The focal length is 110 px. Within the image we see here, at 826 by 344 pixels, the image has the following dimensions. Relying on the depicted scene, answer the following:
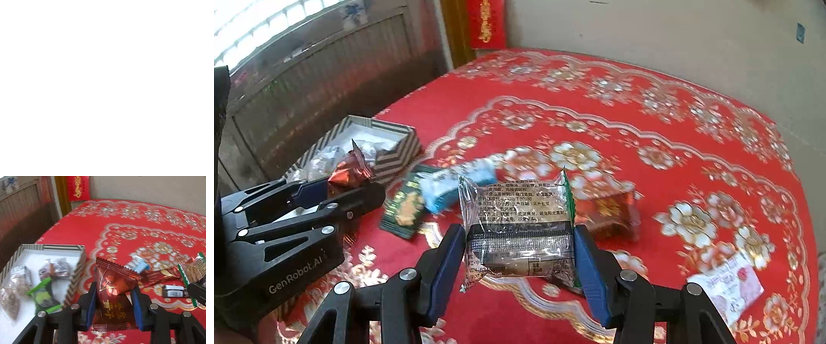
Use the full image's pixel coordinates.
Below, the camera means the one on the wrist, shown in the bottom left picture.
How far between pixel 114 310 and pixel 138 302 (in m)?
0.024

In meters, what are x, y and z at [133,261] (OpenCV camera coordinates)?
(0.061, 0.004, 0.218)

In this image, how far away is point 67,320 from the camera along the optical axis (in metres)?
0.065

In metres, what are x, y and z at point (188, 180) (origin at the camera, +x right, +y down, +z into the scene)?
(0.457, -0.438, 0.366)

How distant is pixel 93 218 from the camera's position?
423mm

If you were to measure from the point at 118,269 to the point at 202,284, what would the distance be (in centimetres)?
11.0

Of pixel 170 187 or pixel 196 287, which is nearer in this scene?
pixel 196 287

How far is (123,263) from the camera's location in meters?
0.253

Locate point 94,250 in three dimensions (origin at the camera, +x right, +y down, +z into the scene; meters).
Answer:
(-0.021, -0.025, 0.292)

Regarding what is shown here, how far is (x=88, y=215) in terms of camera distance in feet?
1.460

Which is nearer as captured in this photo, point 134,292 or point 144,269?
point 134,292

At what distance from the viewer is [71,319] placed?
0.066m

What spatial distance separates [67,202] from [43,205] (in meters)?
0.189

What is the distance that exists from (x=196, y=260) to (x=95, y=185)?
0.668 m

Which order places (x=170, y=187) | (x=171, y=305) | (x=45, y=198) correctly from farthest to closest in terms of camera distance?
1. (x=45, y=198)
2. (x=170, y=187)
3. (x=171, y=305)

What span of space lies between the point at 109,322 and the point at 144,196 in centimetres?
65.2

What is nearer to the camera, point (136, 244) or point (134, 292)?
point (134, 292)

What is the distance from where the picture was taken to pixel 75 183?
58.6 cm

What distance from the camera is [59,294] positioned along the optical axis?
0.681 ft

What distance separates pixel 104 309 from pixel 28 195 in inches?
25.02

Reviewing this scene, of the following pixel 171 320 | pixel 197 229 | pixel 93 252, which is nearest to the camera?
pixel 171 320

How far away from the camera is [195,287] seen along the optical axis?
98 millimetres

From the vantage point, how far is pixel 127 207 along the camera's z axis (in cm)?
48.7
